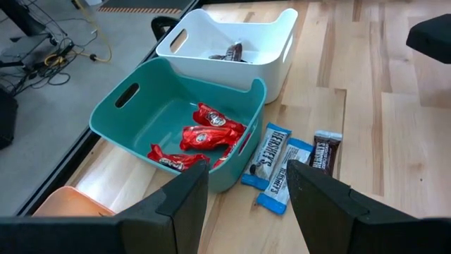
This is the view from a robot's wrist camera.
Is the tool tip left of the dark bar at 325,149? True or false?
true

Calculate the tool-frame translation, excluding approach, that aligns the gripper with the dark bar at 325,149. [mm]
right 106mm, down 59mm

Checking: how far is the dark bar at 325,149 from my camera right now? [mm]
about 269mm

